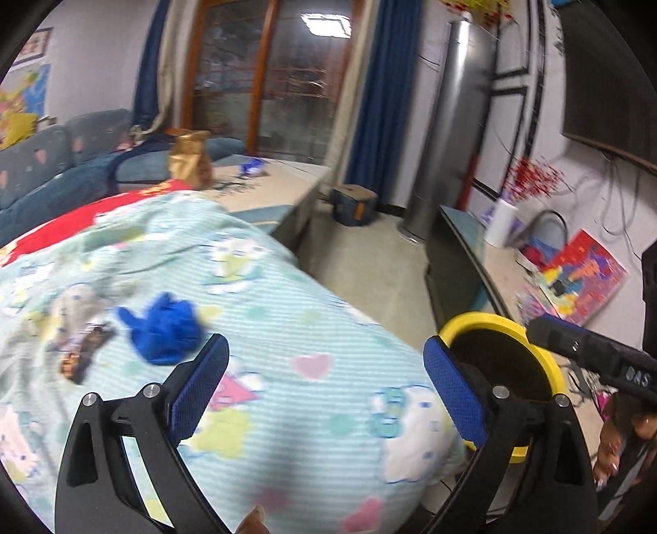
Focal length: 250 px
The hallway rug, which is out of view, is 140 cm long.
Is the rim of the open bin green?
No, it's yellow.
Which is the more distant of pixel (539, 256) and pixel (506, 150)?
pixel (506, 150)
I want the one farther from the camera, pixel (386, 131) or pixel (247, 233).
pixel (386, 131)
In this image, is the pale blue cartoon-print blanket seen at (288, 329) over 300 mm away from the camera?
no
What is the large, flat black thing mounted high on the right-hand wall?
A television.
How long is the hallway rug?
140 cm.
Work out how far pixel (354, 266) is from the camera's viewpoint.
roughly 1400 mm
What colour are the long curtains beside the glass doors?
The curtains are dark blue.
